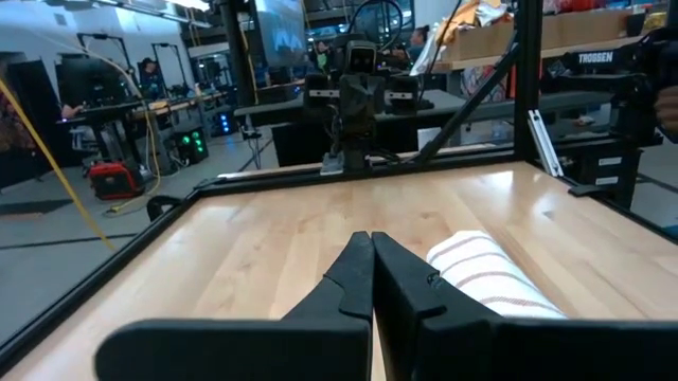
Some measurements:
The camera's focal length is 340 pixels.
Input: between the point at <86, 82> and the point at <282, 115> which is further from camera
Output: The point at <86, 82>
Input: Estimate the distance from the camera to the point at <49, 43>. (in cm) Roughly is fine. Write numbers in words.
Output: Three hundred seventy-two centimetres
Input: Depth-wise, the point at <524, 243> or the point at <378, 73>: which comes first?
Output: The point at <524, 243>
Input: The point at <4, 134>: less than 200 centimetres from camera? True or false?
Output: False
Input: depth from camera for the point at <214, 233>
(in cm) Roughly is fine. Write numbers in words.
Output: Fifty-nine centimetres
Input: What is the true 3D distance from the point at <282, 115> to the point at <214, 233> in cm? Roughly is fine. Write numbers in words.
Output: Fifty-nine centimetres
